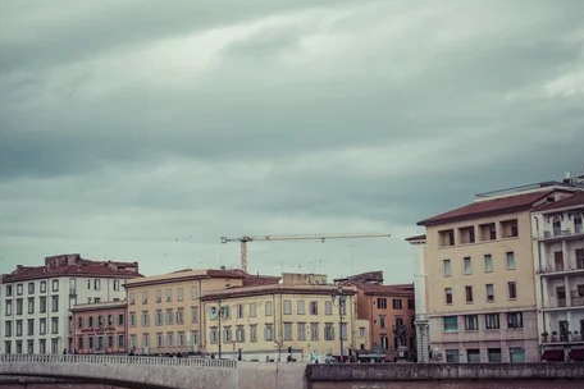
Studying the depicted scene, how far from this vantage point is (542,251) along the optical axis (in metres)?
77.1

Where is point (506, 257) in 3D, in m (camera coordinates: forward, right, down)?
(78.88, 15.62, 4.61)

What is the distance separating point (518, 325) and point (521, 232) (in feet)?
22.0

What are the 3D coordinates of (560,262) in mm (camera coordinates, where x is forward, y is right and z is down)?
(76480, 18927, 4831)

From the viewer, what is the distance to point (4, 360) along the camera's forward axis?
6655 centimetres

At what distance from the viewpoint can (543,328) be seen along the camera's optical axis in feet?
250

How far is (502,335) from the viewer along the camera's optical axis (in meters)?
78.1

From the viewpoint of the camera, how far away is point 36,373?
218 ft

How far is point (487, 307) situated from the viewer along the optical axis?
7915cm

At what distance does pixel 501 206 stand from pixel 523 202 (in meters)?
1.78

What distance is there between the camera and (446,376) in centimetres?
6274

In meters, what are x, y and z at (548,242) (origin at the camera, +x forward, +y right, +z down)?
(76.96, 18.23, 3.41)

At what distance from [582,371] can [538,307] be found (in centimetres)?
1993

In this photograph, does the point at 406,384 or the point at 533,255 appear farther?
the point at 533,255

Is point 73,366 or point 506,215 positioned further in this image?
point 506,215

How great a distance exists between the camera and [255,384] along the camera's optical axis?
229 ft

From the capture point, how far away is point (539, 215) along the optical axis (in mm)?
77301

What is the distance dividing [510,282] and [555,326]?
15.0ft

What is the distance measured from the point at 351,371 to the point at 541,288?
665 inches

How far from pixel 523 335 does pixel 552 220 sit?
27.7 ft
